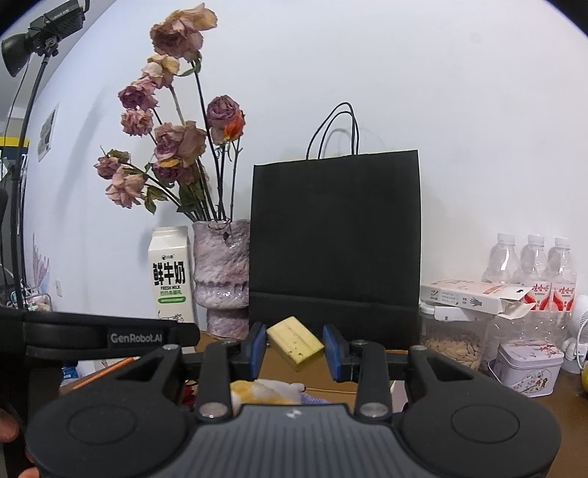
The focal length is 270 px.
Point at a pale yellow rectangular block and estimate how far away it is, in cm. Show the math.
Location: (295, 343)
Edge pixels: (280, 354), (308, 329)
Apparent size = √((308 − 280)² + (354 − 329)²) = 38 px
Physical size ≈ 2.0 cm
Depth = focal length × physical size / apparent size = 270 × 2.0 / 38 = 14.2 cm
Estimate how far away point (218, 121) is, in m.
0.327
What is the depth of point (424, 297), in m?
0.346
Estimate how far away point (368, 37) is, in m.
0.387
